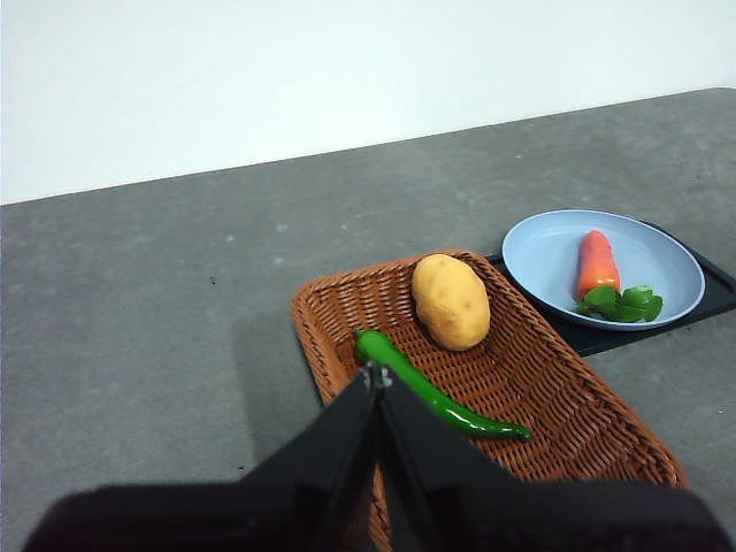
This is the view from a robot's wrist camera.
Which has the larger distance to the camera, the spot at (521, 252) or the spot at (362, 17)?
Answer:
spot at (362, 17)
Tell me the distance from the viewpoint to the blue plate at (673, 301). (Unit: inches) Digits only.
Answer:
20.7
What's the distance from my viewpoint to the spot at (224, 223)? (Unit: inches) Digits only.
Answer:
26.7
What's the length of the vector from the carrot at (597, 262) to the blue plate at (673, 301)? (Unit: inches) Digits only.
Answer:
3.2
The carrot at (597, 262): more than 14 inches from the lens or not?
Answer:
Yes.
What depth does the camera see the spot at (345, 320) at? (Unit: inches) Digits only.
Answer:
19.5
